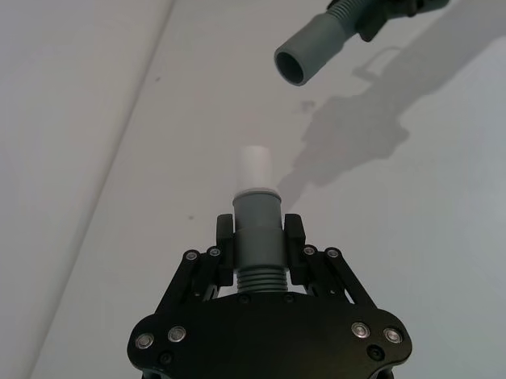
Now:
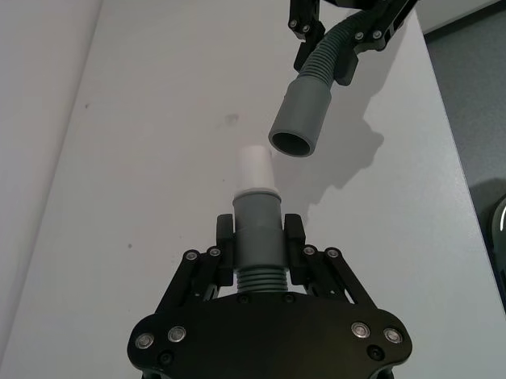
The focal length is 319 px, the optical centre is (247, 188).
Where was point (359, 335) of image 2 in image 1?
on the gripper
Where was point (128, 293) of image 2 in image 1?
hidden
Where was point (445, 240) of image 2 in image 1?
out of view
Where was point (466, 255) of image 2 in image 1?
out of view
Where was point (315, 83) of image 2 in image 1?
moved
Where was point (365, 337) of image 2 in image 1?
on the gripper
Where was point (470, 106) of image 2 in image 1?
out of view
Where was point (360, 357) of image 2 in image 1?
on the gripper
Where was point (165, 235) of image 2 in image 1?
hidden
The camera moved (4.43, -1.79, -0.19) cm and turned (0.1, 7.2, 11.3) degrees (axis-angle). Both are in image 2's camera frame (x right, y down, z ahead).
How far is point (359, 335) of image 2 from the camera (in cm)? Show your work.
Same point in image 1: it moves with the camera, so can't triangulate
Estimated depth: about 10.7 cm
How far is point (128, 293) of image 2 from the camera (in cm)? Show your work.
Same point in image 1: hidden, so can't triangulate
Estimated depth: about 33.1 cm
